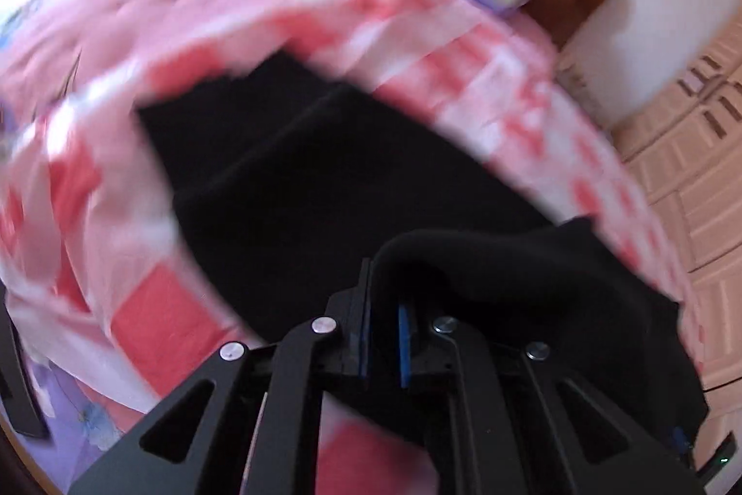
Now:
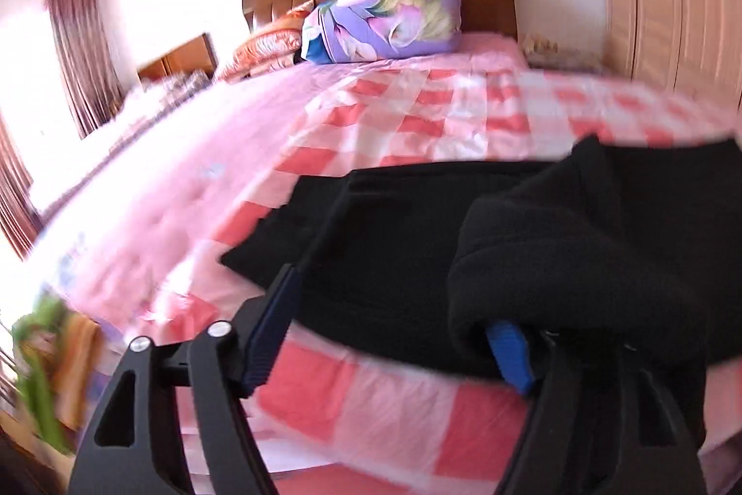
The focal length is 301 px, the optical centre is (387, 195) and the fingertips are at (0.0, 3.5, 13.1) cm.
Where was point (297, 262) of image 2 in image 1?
[219, 171]
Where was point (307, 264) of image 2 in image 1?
[228, 179]
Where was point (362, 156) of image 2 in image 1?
[365, 66]
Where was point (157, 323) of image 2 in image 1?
[41, 151]
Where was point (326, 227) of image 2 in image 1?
[275, 141]
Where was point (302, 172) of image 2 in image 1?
[290, 41]
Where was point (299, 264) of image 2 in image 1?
[219, 175]
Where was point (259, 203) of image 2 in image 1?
[220, 55]
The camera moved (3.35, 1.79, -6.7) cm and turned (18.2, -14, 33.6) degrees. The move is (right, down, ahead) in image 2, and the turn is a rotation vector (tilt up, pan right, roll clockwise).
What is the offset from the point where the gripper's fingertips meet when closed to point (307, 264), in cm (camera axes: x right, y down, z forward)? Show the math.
In image 1: (228, 179)
Lens distortion: noticeable, but triangulation still works here
With the camera's turn undone = (228, 179) rotated by (-18.2, 14, -33.6) degrees = (346, 339)
Disparity in y = 339 - 264 = 75 px
Pixels from centre = 339 - 195 = 144 px
Depth = (focal length * move down - pixels from centre * move ahead) / disparity = (301 * 1.79 - 144 * (-6.7)) / 75 = (538.79 - (-964.8)) / 75 = 1503.59 / 75 = 20.0 cm
Right of the camera: about -5.5 cm
Down from the camera: about 4.8 cm
Offset = (right, down, depth) - fingertips = (-5.5, 4.8, 20.0) - (0.0, 3.5, 13.1) = (-5.5, 1.3, 6.9) cm
Is that point where the fingertips would close? no
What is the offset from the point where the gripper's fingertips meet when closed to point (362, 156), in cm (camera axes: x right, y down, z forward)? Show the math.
In image 1: (365, 66)
Lens distortion: too large to triangulate
Estimated depth: about 34.5 cm
Right of the camera = (x - centre x) * depth / focal length = (362 - 387) * 34.5 / 301 = -2.9 cm
Down from the camera = (y - centre y) * depth / focal length = (156 - 195) * 34.5 / 301 = -4.5 cm
Offset = (right, down, depth) - fingertips = (-2.9, -4.5, 34.5) - (0.0, 3.5, 13.1) = (-2.9, -8.0, 21.4) cm
Is that point where the fingertips would close? no
